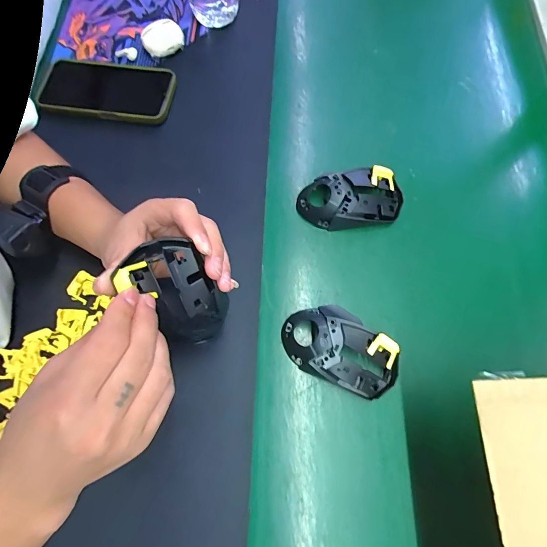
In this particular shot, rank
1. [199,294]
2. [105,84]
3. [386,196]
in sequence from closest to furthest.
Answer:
[199,294] → [386,196] → [105,84]

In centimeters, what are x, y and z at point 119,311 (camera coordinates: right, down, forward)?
(-9.6, 2.4, 22.2)

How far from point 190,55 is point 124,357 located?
17.02 inches

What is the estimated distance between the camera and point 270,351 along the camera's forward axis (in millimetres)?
368

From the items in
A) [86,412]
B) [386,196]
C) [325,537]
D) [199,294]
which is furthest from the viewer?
[386,196]

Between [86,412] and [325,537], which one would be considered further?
[325,537]

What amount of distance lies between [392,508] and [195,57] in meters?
0.560

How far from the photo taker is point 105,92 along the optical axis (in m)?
0.473

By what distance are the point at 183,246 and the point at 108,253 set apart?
0.086m

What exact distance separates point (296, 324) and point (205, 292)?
4.93 inches

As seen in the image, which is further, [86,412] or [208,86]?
[208,86]

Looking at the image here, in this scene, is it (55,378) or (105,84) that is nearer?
(55,378)

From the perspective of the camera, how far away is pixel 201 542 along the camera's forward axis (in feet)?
1.029

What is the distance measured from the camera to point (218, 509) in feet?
1.052

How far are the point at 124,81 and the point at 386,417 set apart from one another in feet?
1.661

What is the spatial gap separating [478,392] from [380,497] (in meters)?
0.163

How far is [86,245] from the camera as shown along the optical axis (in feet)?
1.108

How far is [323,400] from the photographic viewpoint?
354 millimetres

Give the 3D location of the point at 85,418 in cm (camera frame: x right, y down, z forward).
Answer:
(-9.9, 7.7, 18.9)

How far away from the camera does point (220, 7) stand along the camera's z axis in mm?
486

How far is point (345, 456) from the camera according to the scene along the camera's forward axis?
0.337m

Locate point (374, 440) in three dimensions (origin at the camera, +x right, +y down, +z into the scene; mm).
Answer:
(97, 160, 342)

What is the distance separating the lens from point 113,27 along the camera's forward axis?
494 mm
